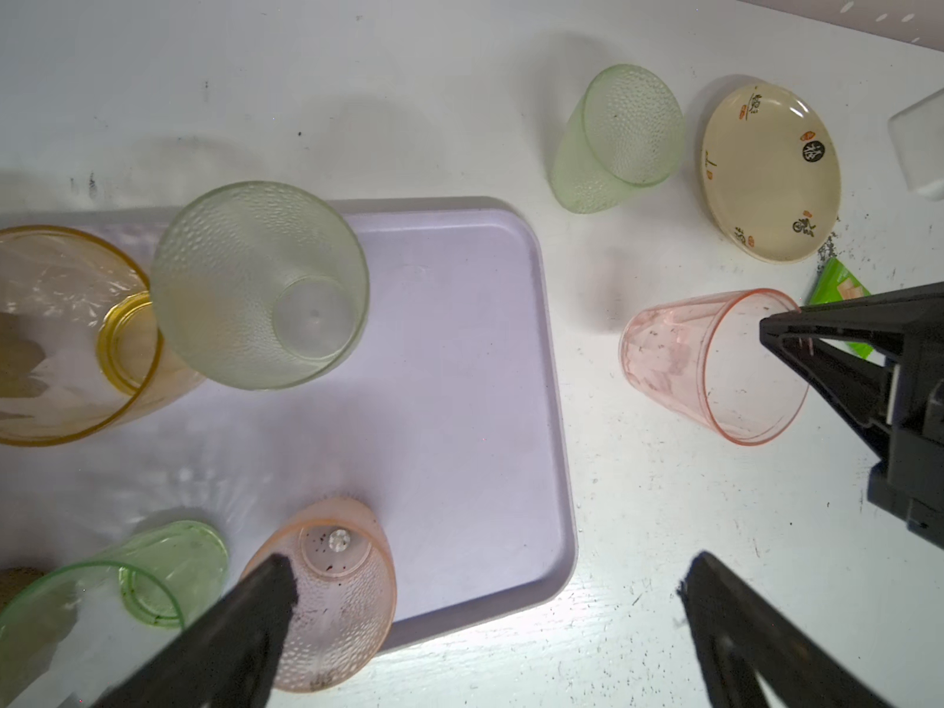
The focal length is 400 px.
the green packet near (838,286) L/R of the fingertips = Right.
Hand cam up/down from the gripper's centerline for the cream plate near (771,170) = Up.
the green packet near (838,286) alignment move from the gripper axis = Right by 33 cm / down by 3 cm.
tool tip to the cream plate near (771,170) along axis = 33 cm.
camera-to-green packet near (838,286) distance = 36 cm.
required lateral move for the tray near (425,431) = Left.
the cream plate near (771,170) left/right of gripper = Right.
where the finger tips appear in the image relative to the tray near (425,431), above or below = Below.
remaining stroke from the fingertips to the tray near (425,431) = 17 cm.
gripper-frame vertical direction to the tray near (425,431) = Down.
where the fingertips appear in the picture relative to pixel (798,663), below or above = Above.
